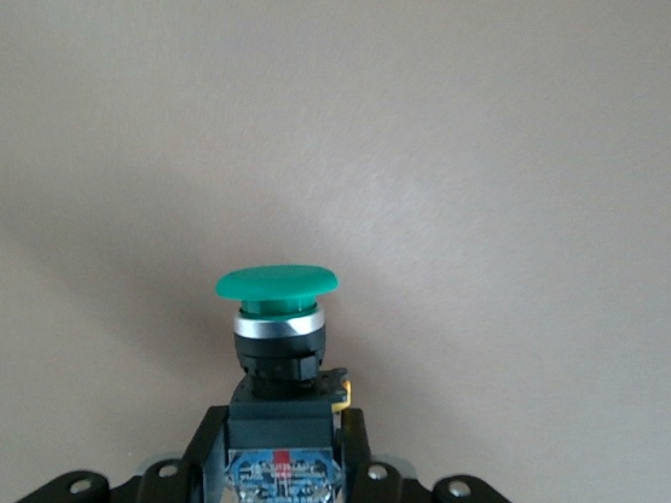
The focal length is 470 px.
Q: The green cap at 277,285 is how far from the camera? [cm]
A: 13.9 cm.
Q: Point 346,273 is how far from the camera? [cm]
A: 21.2 cm.
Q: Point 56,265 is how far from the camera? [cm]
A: 20.9 cm.
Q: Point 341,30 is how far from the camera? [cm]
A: 21.1 cm.
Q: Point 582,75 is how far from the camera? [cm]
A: 21.3 cm.
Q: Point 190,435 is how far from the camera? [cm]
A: 21.1 cm.
